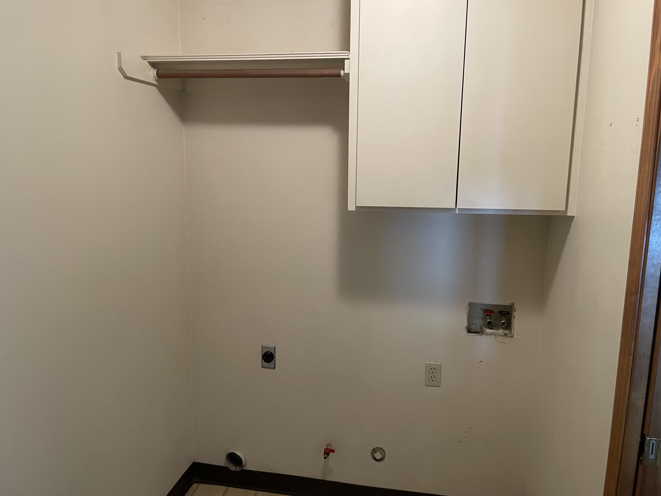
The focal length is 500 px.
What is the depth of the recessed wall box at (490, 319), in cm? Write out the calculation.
Edge pixels: (466, 318), (513, 318)
Real size ≈ 20.6 cm
Size in the image = 513 - 466 = 47 px
Depth = focal length * real size / size in the image = 500 * 20.6 / 47 = 219.1 cm
